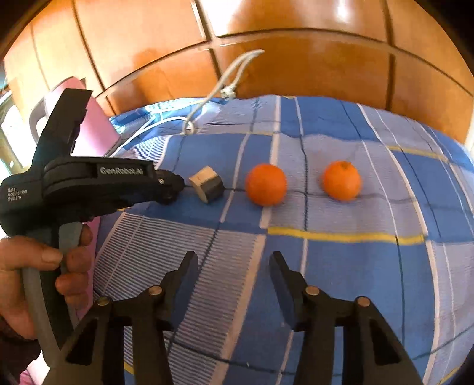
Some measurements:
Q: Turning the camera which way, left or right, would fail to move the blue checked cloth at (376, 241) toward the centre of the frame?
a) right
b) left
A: b
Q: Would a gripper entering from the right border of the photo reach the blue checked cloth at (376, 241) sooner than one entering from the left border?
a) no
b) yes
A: b
